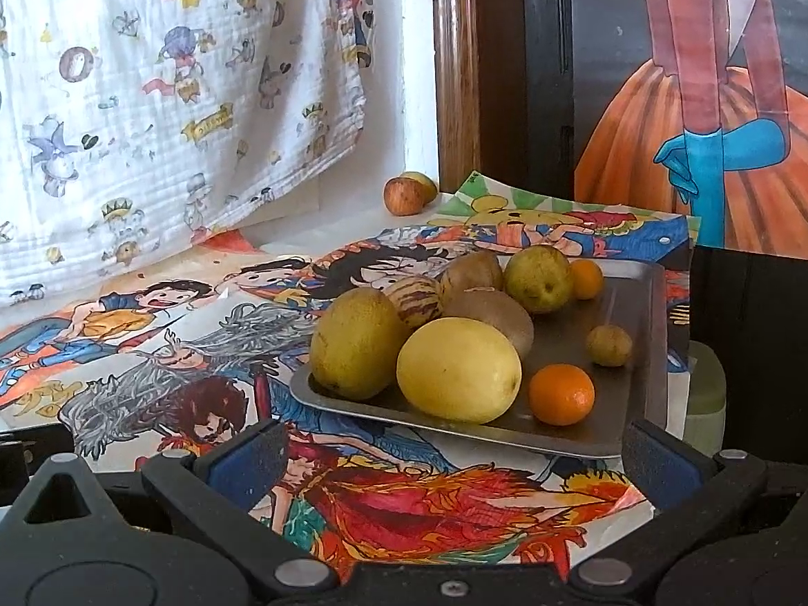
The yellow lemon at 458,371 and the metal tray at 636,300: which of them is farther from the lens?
The metal tray
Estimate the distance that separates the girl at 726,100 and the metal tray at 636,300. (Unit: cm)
62.8 centimeters
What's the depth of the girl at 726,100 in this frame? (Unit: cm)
78.7 centimeters
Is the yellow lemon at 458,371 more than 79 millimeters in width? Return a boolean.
False
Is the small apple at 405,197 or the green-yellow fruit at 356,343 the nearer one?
The green-yellow fruit
